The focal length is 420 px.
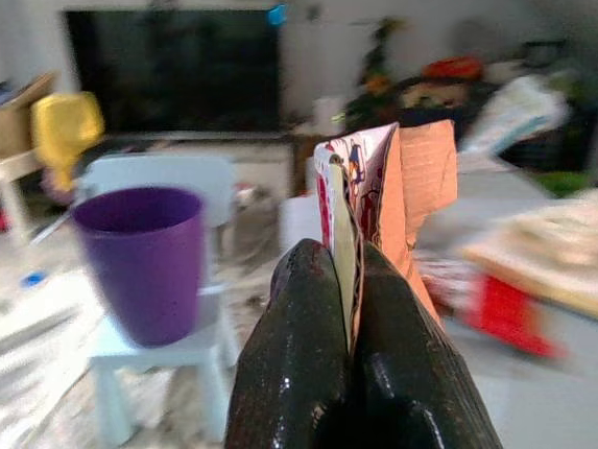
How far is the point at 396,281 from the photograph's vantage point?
0.075 m

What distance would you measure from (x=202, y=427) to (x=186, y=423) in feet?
0.154

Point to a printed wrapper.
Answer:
(379, 190)

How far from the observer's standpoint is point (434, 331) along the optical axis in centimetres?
6.6

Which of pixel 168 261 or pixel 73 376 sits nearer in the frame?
pixel 168 261

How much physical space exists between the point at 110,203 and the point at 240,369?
102.1 centimetres

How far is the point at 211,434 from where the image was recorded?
1.048 meters

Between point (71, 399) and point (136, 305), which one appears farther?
point (71, 399)

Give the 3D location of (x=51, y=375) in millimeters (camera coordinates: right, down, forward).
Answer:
(-740, 450, 1256)

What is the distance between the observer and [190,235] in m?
0.868

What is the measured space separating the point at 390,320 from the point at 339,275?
1.4cm

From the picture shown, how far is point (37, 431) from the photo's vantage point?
107.8 cm

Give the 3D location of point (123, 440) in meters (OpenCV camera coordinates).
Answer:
(-0.433, 0.531, 1.037)

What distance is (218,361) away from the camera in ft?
3.239

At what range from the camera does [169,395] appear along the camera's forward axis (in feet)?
3.874

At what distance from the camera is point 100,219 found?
3.164 feet

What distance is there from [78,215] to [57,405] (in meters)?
0.604
